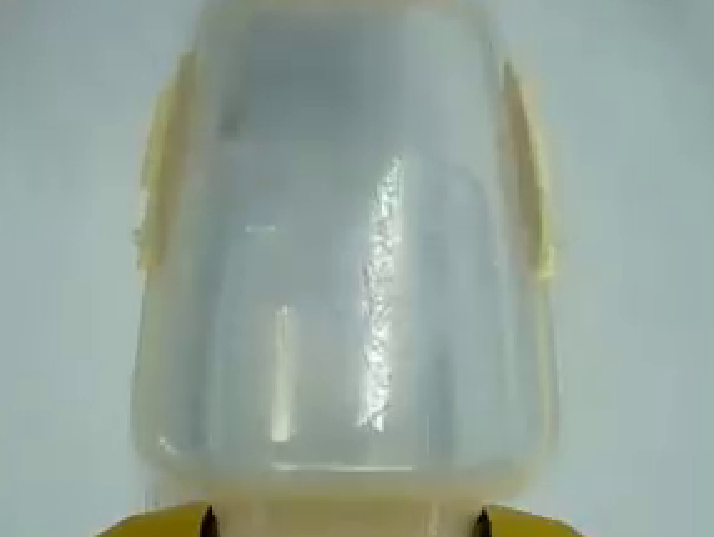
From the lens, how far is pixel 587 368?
0.779 feet

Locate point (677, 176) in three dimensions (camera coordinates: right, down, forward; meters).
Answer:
(0.210, -0.059, 0.294)

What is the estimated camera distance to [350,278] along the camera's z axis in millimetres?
191

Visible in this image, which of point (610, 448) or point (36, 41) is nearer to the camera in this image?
point (610, 448)

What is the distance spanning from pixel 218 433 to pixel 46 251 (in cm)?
12.9

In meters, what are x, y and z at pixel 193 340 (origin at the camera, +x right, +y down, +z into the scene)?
(-0.058, 0.026, 0.179)

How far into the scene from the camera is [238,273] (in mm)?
190

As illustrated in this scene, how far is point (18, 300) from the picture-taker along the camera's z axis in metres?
0.21

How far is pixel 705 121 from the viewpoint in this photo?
32.2cm

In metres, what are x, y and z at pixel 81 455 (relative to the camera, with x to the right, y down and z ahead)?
(-0.115, 0.080, 0.189)

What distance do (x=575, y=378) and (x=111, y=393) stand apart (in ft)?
0.69

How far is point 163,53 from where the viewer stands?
0.875 ft

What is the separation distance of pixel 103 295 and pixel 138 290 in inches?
0.66

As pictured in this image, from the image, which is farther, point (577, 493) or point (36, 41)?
point (36, 41)

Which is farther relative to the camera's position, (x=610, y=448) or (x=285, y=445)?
(x=610, y=448)

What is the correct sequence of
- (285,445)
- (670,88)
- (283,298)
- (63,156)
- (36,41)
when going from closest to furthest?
1. (285,445)
2. (283,298)
3. (63,156)
4. (36,41)
5. (670,88)

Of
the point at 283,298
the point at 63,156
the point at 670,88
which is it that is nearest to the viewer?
the point at 283,298

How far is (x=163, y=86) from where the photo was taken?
25.9 centimetres

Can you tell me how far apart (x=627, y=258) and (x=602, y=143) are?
0.08 metres

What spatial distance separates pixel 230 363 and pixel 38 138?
0.566 ft

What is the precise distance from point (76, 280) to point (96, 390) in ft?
0.17

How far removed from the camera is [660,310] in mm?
256

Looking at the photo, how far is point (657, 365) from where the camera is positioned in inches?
9.60
